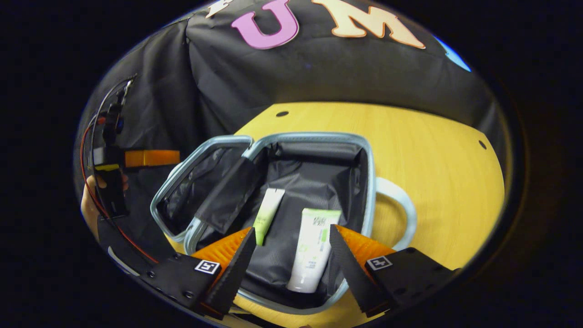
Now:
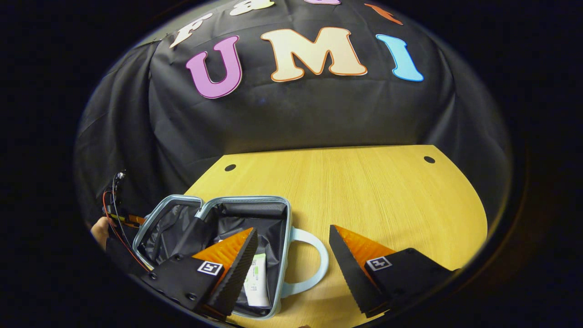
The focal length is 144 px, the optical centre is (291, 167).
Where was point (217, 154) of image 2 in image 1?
[266, 103]
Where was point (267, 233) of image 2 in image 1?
[334, 182]
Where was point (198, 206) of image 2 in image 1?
[246, 146]
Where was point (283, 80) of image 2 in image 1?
[345, 35]
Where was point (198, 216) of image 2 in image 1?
[246, 156]
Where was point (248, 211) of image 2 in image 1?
[311, 152]
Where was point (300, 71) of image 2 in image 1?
[362, 31]
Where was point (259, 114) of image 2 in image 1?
[320, 63]
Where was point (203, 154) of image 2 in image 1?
[252, 104]
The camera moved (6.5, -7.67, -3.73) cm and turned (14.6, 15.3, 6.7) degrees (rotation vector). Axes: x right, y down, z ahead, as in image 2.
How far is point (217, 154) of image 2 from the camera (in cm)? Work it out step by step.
In image 1: (266, 103)
Lens distortion: too large to triangulate
Depth by eye ≈ 65.2 cm
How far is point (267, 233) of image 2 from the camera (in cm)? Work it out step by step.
In image 1: (334, 182)
Lens distortion: too large to triangulate
Depth by eye ≈ 27.5 cm
